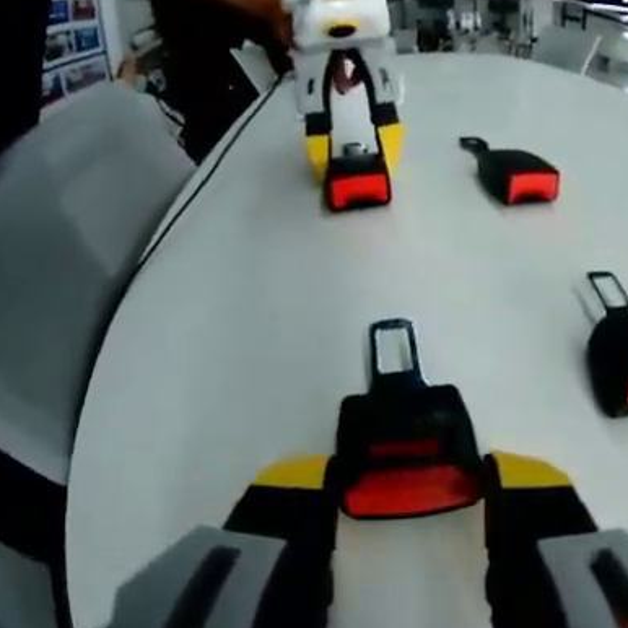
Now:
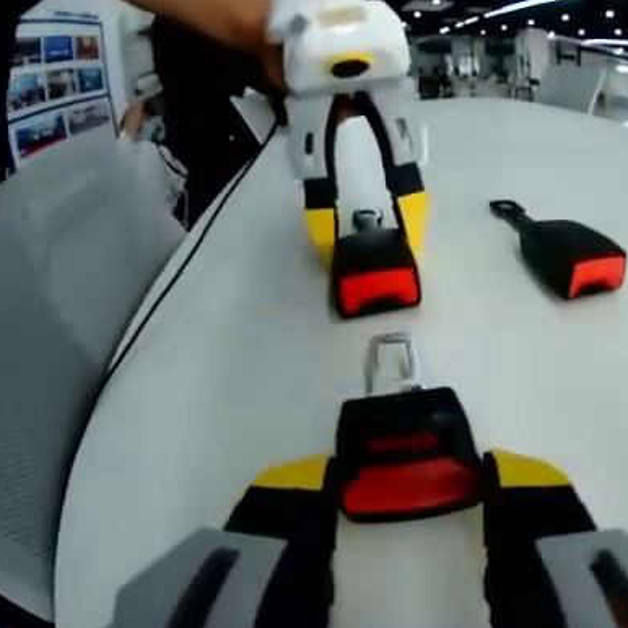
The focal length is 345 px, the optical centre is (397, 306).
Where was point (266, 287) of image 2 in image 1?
[270, 198]
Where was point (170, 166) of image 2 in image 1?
[168, 116]
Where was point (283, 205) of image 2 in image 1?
[287, 135]
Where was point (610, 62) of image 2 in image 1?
[617, 28]
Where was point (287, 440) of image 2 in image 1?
[284, 289]
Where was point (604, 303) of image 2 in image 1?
[541, 211]
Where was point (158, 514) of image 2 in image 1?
[178, 354]
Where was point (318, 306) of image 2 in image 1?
[311, 207]
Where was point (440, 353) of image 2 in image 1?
[401, 235]
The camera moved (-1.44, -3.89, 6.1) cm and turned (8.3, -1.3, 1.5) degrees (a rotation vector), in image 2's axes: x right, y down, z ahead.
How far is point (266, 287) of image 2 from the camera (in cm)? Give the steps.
Same point in image 1: (270, 198)
Lens distortion: too large to triangulate
Depth ≈ 24.2 cm
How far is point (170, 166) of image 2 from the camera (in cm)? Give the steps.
Same point in image 1: (168, 116)
Lens distortion: too large to triangulate
Depth ≈ 107.6 cm
